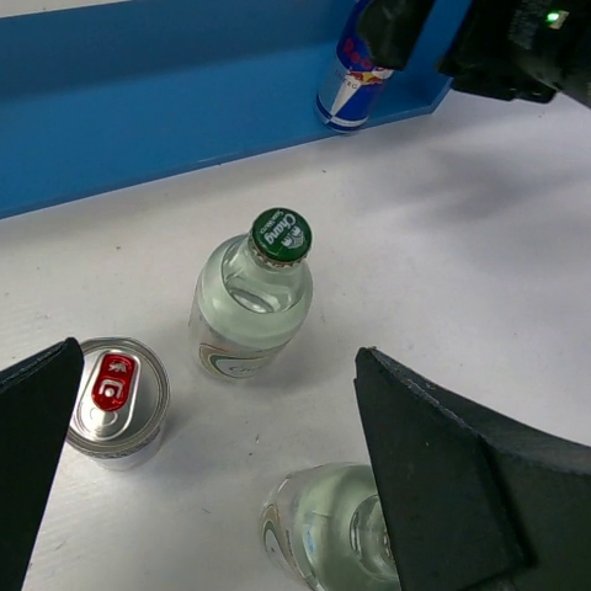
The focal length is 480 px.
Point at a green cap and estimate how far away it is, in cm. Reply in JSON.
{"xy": [280, 230], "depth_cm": 21.1}
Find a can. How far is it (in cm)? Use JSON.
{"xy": [353, 85], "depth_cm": 39.5}
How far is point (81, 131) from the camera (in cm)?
40.3
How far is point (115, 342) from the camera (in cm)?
21.7
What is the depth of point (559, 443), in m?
0.078
